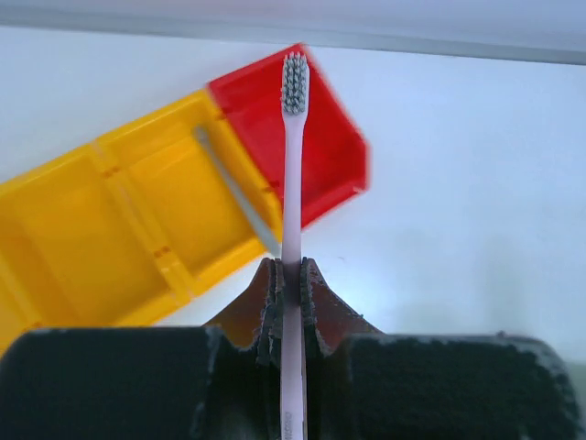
Prompt: Between the spot at pixel (265, 324) and the spot at pixel (171, 41), what's closest to the camera? Format: JSON
Response: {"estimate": "spot at pixel (265, 324)"}

Prompt: The spot at pixel (96, 91) — depth? I need it in centimetres. No need to be exact. Format: JSON
Response: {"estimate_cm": 41}

Prompt: Depth to the spot at pixel (296, 170), please. I need it in centimetres. No need to be exact. Format: JSON
Response: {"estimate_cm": 14}

Prompt: Given the spot at pixel (67, 196) and the spot at pixel (387, 109), return the one closer to the camera. Format: JSON
Response: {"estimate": "spot at pixel (67, 196)"}

Prompt: Tell me how far it is between the spot at pixel (67, 196) and the spot at pixel (387, 109). I need it in centimetres. No need to be exact. Format: JSON
Response: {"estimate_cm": 41}

Prompt: how far is the spot at pixel (296, 170) from the spot at pixel (220, 216) in real life
I need it in centimetres. No need to be exact. Format: JSON
Response: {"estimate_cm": 30}

